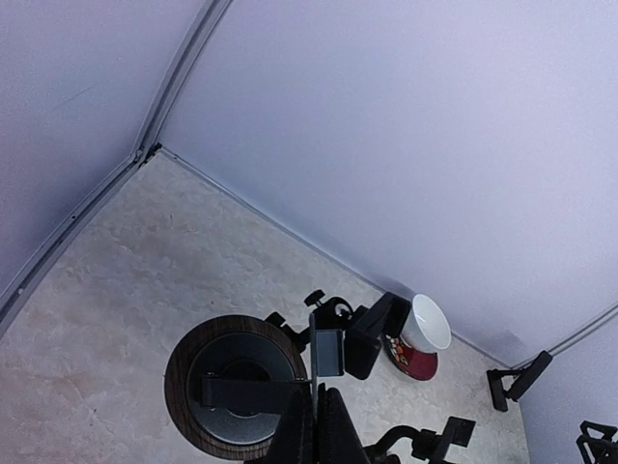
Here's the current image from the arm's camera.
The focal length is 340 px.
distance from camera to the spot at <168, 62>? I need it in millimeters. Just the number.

438

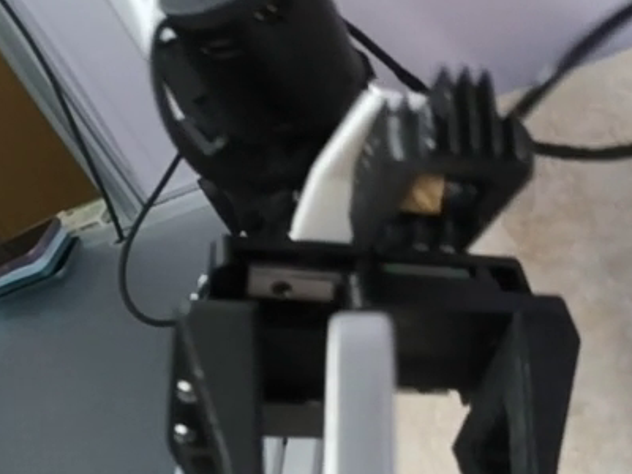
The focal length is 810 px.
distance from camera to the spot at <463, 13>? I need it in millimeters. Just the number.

753

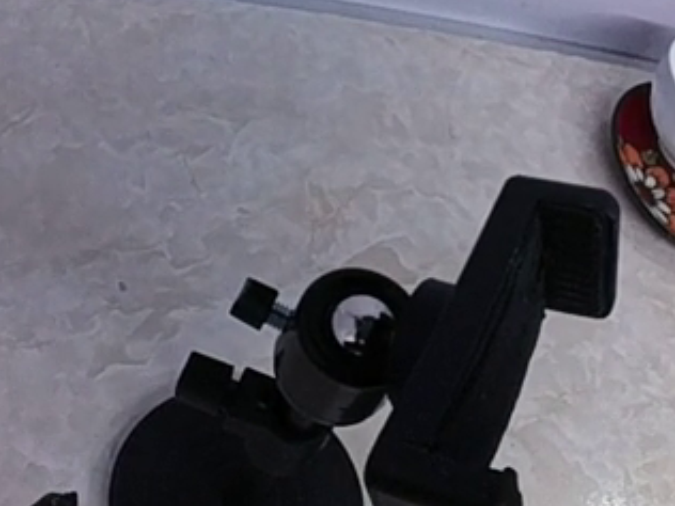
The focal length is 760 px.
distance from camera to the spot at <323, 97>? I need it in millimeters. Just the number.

457

